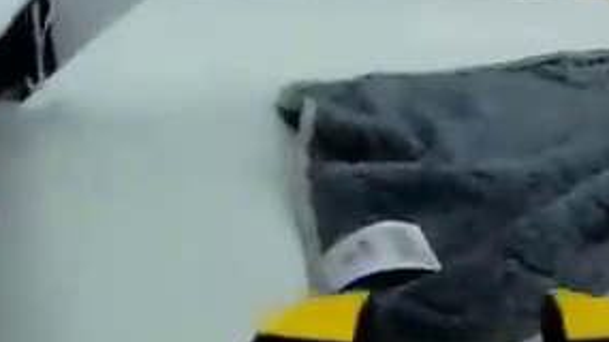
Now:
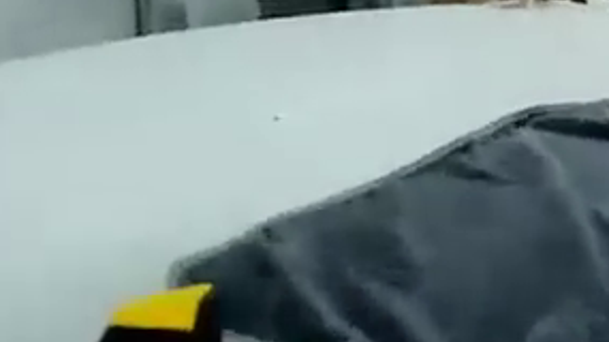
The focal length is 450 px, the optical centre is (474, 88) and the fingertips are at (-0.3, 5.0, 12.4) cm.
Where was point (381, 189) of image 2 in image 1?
[472, 72]
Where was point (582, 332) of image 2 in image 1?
[584, 159]
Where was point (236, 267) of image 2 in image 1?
[332, 85]
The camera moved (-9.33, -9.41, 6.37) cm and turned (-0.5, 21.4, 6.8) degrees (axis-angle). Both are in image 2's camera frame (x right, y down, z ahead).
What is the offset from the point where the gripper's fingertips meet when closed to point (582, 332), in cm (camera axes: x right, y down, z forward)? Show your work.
Match in image 1: (584, 159)
Lens distortion: too large to triangulate
Estimated depth ~ 21.6 cm
Right of the camera ~ 6.0 cm
Down from the camera ~ 13.4 cm
Offset = (right, down, depth) - fingertips = (6.0, 13.4, 21.6) - (-0.3, 5.0, 12.4) = (6.3, 8.4, 9.2) cm
If I closed now, would that point be between the fingertips? no
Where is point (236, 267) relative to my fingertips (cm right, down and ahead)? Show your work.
Match in image 1: (332, 85)
Lens distortion: too large to triangulate
Estimated depth ~ 24.1 cm
Right of the camera ~ -15.1 cm
Down from the camera ~ 11.4 cm
Offset = (right, down, depth) - fingertips = (-15.1, 11.4, 24.1) - (-0.3, 5.0, 12.4) = (-14.8, 6.4, 11.7) cm
If I closed now, would that point be between the fingertips? no
